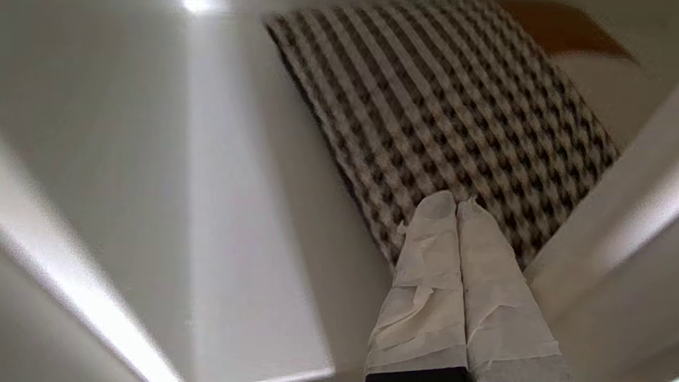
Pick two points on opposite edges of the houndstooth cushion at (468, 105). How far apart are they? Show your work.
True span ≈ 26.2 cm
Edge pixels: (340, 171), (552, 63)
Span in pixels = √((552 − 340)² + (171 − 63)²) = 238 px
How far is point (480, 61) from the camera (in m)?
0.51
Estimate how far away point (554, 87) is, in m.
0.51
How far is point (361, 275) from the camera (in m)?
0.46
